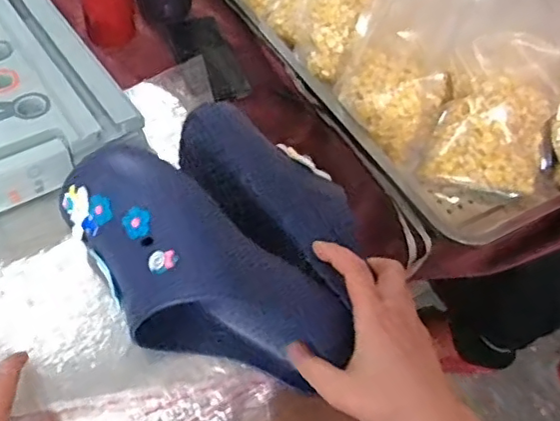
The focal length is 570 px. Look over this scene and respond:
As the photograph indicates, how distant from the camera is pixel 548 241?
878 mm

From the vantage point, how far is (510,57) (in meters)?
0.626

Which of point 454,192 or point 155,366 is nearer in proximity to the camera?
point 155,366

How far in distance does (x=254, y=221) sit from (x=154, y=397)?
170 millimetres

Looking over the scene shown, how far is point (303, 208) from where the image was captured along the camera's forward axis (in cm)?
49.3

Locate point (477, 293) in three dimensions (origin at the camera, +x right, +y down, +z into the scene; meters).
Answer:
(0.381, 0.160, 1.129)

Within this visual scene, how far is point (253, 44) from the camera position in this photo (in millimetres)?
786

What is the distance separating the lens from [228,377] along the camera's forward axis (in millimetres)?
492

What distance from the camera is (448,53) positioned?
2.069ft

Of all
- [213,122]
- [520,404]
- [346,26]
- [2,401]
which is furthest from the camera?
[520,404]

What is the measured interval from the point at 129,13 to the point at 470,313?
2.868 feet

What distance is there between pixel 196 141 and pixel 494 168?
13.03 inches

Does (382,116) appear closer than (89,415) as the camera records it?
No

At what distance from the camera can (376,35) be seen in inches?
25.70

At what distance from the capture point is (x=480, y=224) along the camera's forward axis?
698 millimetres

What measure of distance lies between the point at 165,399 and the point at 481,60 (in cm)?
47.3

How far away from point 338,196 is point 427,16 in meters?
0.245

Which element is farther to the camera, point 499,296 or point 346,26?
point 499,296

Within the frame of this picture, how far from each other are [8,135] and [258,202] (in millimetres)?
273

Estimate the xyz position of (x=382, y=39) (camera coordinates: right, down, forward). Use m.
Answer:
(0.116, -0.193, 0.654)

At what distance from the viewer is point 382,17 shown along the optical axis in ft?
2.107

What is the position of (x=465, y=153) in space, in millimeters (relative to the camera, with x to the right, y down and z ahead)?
(201, -62, 633)

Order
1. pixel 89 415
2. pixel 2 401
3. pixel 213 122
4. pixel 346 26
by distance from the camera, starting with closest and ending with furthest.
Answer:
pixel 2 401
pixel 89 415
pixel 213 122
pixel 346 26
